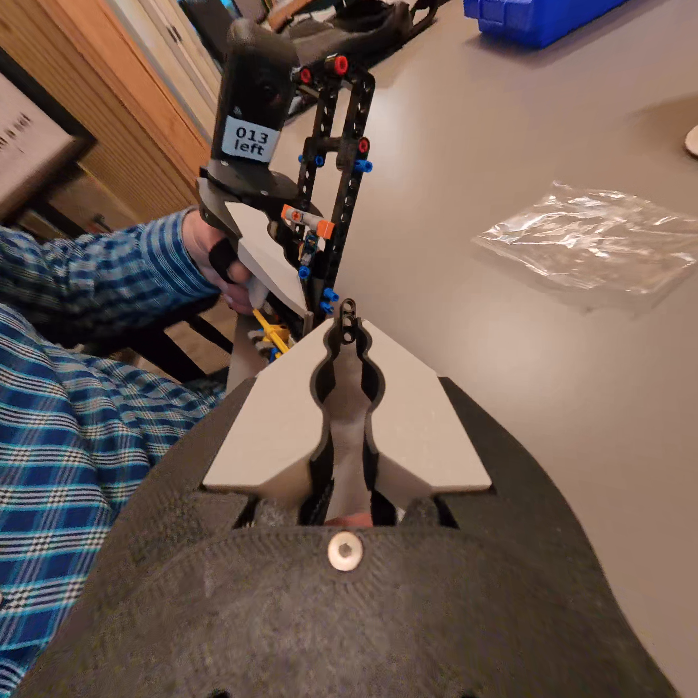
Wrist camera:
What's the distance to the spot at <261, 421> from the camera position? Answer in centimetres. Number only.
7.8
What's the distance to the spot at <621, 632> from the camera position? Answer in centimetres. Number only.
4.4
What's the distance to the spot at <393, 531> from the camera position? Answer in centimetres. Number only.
5.2
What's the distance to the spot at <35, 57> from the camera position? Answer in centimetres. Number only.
43.5
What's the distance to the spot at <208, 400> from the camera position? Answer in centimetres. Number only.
32.2
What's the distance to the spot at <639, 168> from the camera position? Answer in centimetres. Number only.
21.5
